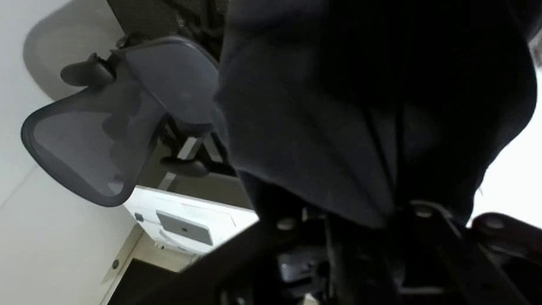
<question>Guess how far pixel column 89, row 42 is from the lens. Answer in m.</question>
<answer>2.2 meters</answer>
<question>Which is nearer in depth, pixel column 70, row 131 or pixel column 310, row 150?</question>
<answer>pixel column 310, row 150</answer>
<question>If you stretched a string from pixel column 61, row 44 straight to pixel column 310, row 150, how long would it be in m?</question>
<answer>2.2 meters</answer>
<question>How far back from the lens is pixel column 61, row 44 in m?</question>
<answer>2.1 meters</answer>
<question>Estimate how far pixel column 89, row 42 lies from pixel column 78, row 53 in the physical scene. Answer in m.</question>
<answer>0.1 meters</answer>
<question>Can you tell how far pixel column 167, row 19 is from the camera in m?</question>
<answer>2.2 meters</answer>
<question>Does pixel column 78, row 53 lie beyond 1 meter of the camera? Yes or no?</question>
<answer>yes</answer>
